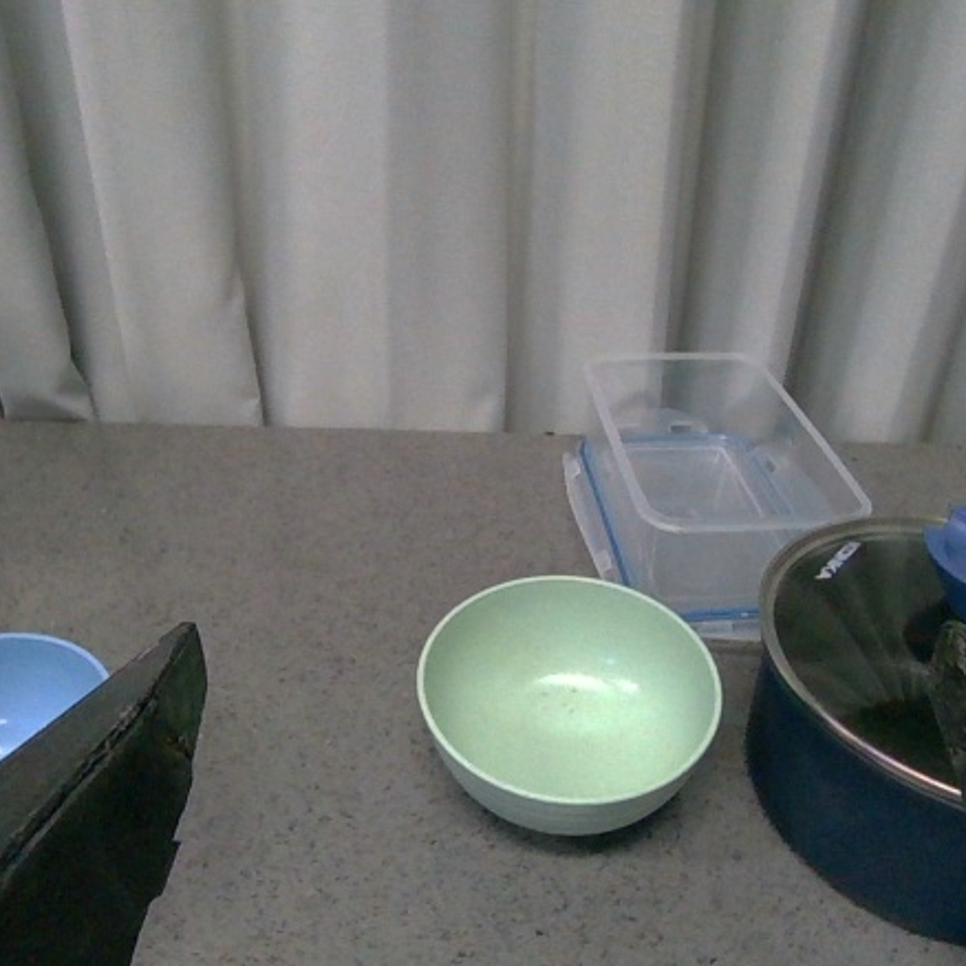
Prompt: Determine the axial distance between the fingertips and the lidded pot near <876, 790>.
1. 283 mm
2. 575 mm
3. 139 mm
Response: 3

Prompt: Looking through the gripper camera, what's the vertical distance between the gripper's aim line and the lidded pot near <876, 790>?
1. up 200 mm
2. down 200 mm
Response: 2

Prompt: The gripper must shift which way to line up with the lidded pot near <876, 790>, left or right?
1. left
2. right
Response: 2

